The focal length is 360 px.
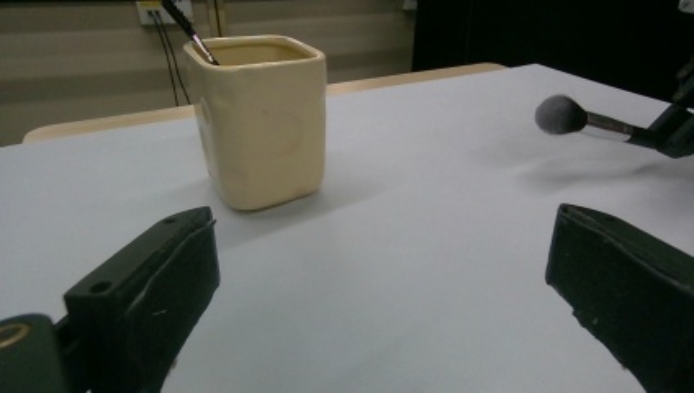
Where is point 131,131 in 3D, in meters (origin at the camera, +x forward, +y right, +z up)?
(0.374, -0.229, 0.068)

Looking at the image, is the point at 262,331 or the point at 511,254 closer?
the point at 262,331

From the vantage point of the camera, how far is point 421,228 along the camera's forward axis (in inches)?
10.38

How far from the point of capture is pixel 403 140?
15.12 inches

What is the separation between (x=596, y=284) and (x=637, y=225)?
0.267 meters

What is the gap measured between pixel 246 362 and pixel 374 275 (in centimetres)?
8.9

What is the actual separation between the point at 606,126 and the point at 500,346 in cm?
23.5

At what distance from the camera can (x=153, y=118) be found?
0.451 m

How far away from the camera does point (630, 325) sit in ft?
0.224

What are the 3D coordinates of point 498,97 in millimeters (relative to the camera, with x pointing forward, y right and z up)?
(509, 217, 142)

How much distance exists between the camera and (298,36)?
153.9 cm

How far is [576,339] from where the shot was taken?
191 millimetres

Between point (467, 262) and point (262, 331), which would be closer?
point (262, 331)

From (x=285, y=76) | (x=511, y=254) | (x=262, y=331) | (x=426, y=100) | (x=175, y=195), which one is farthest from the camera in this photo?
(x=426, y=100)

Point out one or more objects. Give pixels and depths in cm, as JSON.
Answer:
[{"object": "cup", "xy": [257, 118], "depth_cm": 22.5}]

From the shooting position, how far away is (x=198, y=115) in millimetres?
256

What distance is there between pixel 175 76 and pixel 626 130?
1.413 meters

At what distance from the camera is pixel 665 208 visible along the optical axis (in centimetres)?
29.8
